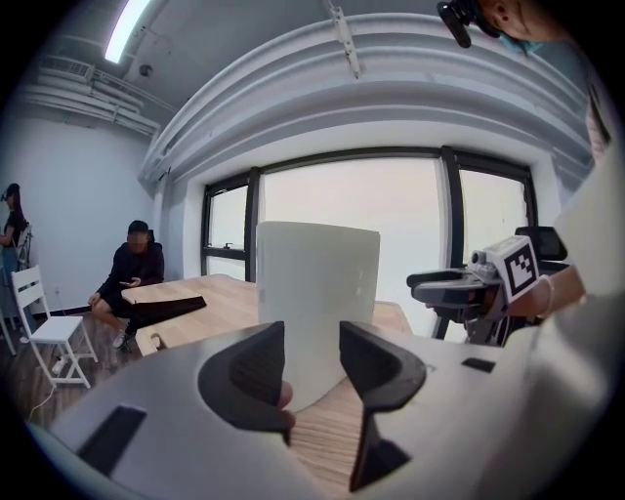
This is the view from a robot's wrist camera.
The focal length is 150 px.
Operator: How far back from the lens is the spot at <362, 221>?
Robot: about 107.9 centimeters
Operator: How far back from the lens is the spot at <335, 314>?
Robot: about 21.3 centimeters
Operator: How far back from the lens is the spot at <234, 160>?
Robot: about 118.0 centimeters
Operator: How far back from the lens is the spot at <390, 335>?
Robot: about 6.4 centimeters
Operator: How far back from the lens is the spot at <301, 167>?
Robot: about 126.7 centimeters
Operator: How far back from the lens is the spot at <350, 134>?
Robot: about 84.7 centimeters
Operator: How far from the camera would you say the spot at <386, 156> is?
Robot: about 97.9 centimeters
